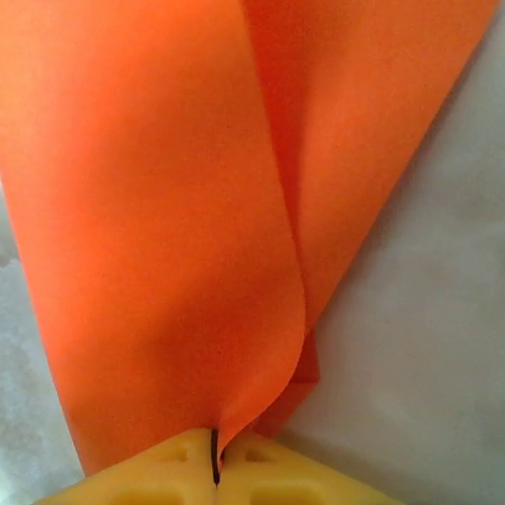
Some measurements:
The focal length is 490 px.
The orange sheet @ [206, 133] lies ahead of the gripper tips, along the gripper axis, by 1.7 centimeters.
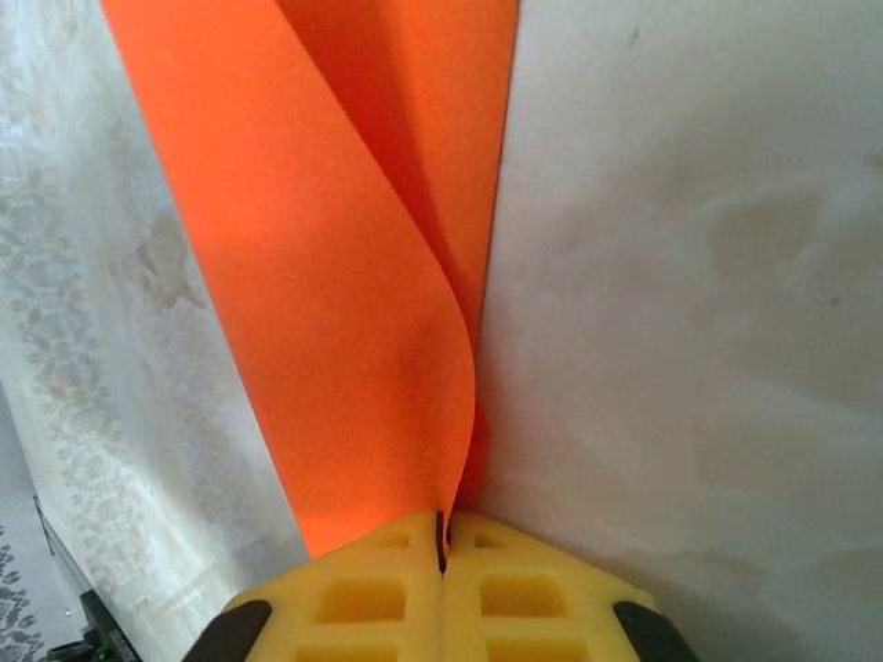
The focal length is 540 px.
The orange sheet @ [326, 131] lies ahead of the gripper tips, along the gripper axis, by 2.0 centimeters.
